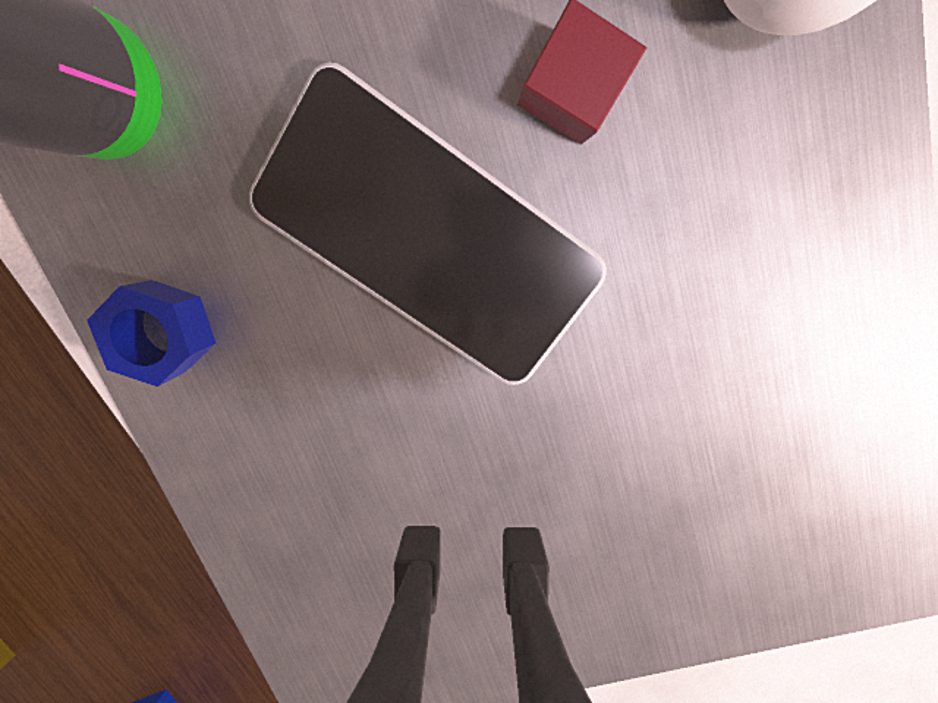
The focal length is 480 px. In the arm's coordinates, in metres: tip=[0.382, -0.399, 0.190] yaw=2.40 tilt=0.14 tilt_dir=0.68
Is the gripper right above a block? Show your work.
Block: pixel (579, 72)
Spot straight below the gripper: (478, 382)
Error right in the image ≈ 0.031 m
Error up in the image ≈ 0.121 m
Image right, in the arm's axes = (cos(yaw), sin(yaw)) = (cos(2.40), sin(2.40)) = (-0.737, 0.675)
Image up, in the arm's axes = (-sin(yaw), cos(yaw)) = (-0.675, -0.737)
Move = error right * image right + error up * image up = 0.031 * (-0.737, 0.675) + 0.121 * (-0.675, -0.737) = (-0.105, -0.068) m
Target = tip + move = (0.382, -0.399) + (-0.105, -0.068) = (0.277, -0.467) m
Distance to move = sqrt((-0.105)^2 + (-0.068)^2) = 0.125 m
Lined up (within 0.02 m)? 0.125 >= 0.02, so no
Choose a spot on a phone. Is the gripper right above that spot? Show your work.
Phone: pixel (422, 227)
Spot straight below the gripper: (478, 382)
Error right in the image ≈ -0.025 m
Error up in the image ≈ 0.070 m
Image right, in the arm's axes = (cos(yaw), sin(yaw)) = (cos(2.40), sin(2.40)) = (-0.737, 0.675)
Image up, in the arm's axes = (-sin(yaw), cos(yaw)) = (-0.675, -0.737)
Move = error right * image right + error up * image up = -0.025 * (-0.737, 0.675) + 0.070 * (-0.675, -0.737) = (-0.029, -0.068) m
Target = tip + move = (0.382, -0.399) + (-0.029, -0.068) = (0.353, -0.467) m
Distance to move = sqrt((-0.029)^2 + (-0.068)^2) = 0.074 m
Lined up (within 0.02 m)? 0.074 >= 0.02, so no
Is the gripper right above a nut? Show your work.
Nut: pixel (131, 336)
Spot straight below the gripper: (478, 382)
Error right in the image ≈ -0.155 m
Error up in the image ≈ 0.022 m
Image right, in the arm's axes = (cos(yaw), sin(yaw)) = (cos(2.40), sin(2.40)) = (-0.737, 0.675)
Image up, in the arm's axes = (-sin(yaw), cos(yaw)) = (-0.675, -0.737)
Move = error right * image right + error up * image up = -0.155 * (-0.737, 0.675) + 0.022 * (-0.675, -0.737) = (0.099, -0.121) m
Target = tip + move = (0.382, -0.399) + (0.099, -0.121) = (0.481, -0.520) m
Distance to move = sqrt(0.099^2 + (-0.121)^2) = 0.156 m
Lined up (within 0.02 m)? 0.156 >= 0.02, so no
